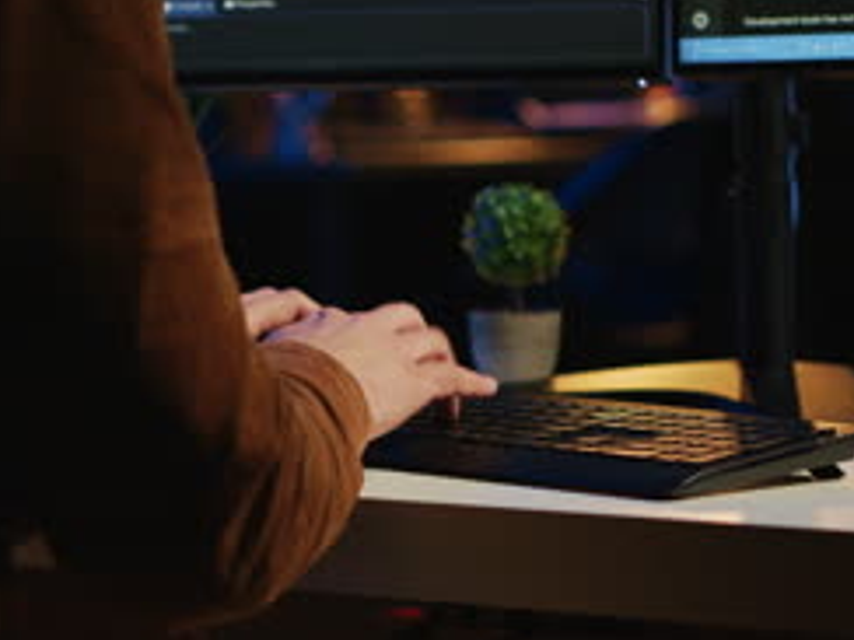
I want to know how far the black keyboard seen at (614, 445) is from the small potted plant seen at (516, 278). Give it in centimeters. 46.9 centimeters
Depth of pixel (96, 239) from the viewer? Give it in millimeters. 1729 millimeters
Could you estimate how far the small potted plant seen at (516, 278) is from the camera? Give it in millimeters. 2669 millimeters
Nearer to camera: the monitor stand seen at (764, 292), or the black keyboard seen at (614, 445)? the black keyboard
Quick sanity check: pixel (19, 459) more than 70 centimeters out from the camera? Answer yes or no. yes
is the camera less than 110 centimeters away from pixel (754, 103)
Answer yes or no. no
